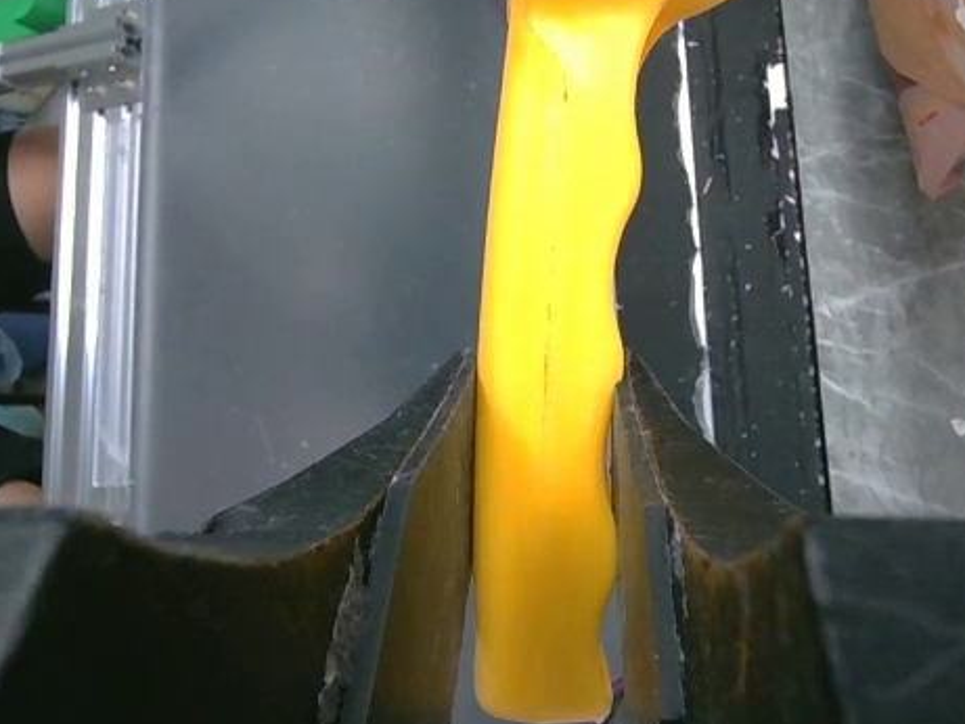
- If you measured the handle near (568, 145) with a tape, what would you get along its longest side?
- approximately 10.6 cm
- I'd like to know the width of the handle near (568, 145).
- approximately 2.1 cm
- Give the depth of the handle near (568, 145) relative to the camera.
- approximately 12.5 cm
